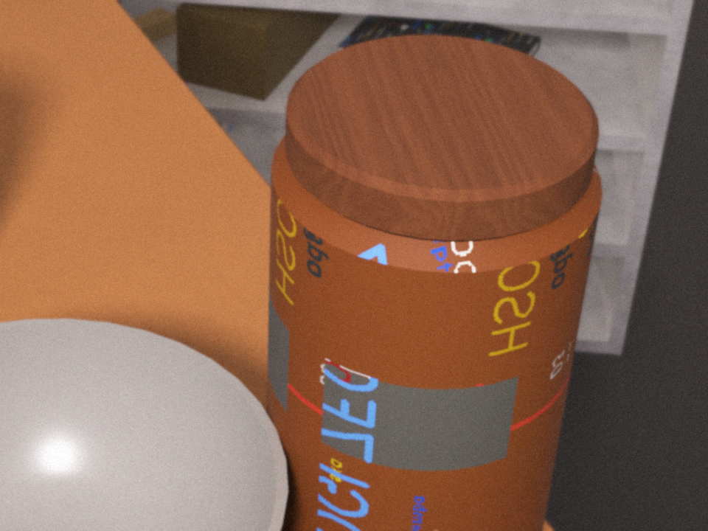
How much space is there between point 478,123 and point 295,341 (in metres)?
0.07

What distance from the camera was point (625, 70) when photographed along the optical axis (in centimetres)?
166.7

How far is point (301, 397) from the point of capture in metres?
0.40

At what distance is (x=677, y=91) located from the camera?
2222 millimetres

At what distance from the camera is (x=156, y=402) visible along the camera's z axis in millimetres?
456

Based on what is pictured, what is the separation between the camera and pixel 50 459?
0.46 meters

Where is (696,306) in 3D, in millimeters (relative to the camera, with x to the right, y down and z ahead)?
(413, 49, 1808)

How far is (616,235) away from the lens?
1.65 meters

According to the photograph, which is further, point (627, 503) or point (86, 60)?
point (627, 503)

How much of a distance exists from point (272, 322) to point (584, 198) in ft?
0.30

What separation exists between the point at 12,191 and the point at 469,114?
11.21 inches

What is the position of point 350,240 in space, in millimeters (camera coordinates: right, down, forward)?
(-1, -6, 359)

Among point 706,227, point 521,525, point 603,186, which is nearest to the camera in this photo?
point 521,525

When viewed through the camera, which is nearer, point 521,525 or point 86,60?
point 521,525

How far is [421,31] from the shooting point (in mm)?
1686

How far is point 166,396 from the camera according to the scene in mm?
454

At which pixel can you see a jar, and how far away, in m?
[427, 284], 0.356 m

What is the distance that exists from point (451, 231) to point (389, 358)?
4.0 centimetres
